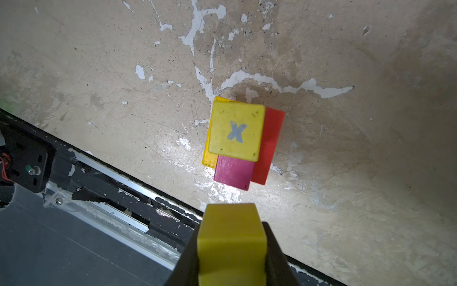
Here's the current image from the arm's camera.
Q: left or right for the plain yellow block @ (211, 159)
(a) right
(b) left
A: (b) left
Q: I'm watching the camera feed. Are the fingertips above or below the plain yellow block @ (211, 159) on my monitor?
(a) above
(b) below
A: (b) below
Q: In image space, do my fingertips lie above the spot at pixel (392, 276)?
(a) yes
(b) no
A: (a) yes
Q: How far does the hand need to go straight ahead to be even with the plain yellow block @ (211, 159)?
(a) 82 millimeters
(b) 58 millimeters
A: (b) 58 millimeters
